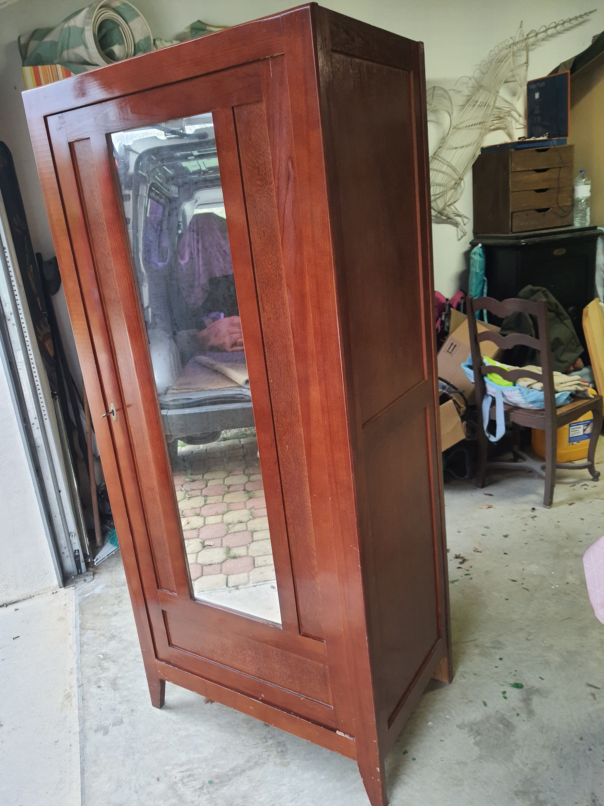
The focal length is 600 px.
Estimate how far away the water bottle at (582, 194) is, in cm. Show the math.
Edge pixels: (582, 169), (581, 227)
True size ≈ 32.2 cm
Size in the image = √((582 - 581)² + (227 - 169)²) = 58 px
Distance from the camera = focal length × true size / size in the image = 600 × 32.2 / 58 = 333.1 cm
